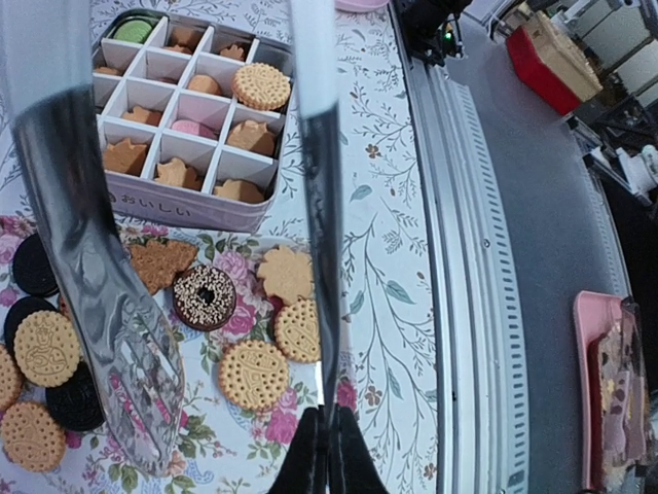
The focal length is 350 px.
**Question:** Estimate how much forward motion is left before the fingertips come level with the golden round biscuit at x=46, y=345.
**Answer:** 5.6 centimeters

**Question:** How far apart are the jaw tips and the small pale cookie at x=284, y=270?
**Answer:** 16.6 centimeters

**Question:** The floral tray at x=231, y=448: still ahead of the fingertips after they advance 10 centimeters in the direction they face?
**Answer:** no

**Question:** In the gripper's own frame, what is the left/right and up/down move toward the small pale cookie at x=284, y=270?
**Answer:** left by 3.1 centimeters and down by 4.0 centimeters

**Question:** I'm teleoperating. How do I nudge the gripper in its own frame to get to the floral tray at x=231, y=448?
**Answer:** left by 6.5 centimeters, down by 12.6 centimeters and forward by 6.2 centimeters

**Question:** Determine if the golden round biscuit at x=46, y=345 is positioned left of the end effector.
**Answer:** yes

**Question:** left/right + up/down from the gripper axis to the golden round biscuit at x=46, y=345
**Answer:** left by 17.2 centimeters and down by 3.9 centimeters

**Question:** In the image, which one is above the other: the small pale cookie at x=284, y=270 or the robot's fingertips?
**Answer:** the small pale cookie at x=284, y=270

